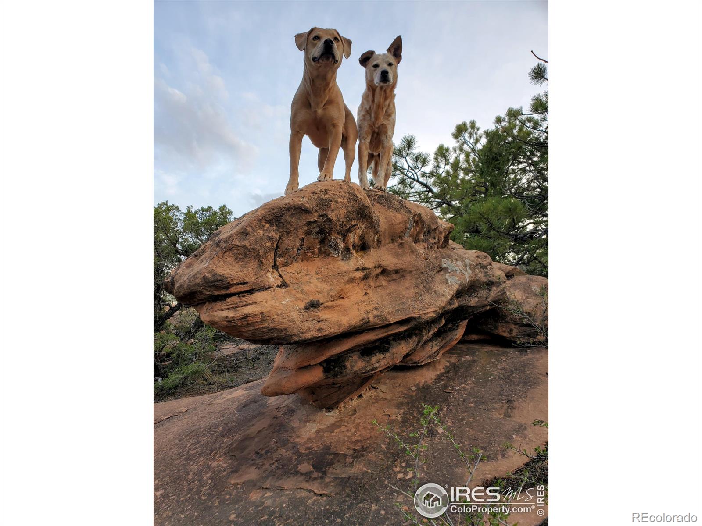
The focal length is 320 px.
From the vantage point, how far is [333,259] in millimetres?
3057

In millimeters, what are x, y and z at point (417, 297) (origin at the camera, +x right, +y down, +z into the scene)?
(746, 394, 3584)

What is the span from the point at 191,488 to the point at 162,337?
557 cm

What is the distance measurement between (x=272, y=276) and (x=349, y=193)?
112 cm

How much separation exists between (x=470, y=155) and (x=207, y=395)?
8.70m

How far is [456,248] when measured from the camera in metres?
5.29

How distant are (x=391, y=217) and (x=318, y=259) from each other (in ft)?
3.96

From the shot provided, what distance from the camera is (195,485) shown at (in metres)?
3.67

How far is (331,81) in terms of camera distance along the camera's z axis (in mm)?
3283

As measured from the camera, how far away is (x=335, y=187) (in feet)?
9.98

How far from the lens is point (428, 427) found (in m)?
3.84

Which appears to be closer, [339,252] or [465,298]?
[339,252]

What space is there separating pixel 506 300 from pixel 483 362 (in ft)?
3.58

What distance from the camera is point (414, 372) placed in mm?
4914

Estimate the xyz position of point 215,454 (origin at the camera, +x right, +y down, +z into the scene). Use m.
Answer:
(-1.77, 2.50, 4.13)

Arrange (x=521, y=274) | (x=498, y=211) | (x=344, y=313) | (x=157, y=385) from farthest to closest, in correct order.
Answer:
(x=157, y=385) → (x=521, y=274) → (x=498, y=211) → (x=344, y=313)

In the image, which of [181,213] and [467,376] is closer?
[467,376]

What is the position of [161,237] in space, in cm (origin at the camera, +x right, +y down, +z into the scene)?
(-536, -73, 898)

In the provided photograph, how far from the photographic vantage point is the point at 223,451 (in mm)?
4152

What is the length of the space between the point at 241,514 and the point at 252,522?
17 cm

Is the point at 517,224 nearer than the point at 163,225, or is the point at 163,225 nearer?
the point at 517,224

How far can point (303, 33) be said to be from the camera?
10.4 feet

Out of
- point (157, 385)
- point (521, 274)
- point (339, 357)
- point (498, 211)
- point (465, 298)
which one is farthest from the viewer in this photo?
point (157, 385)
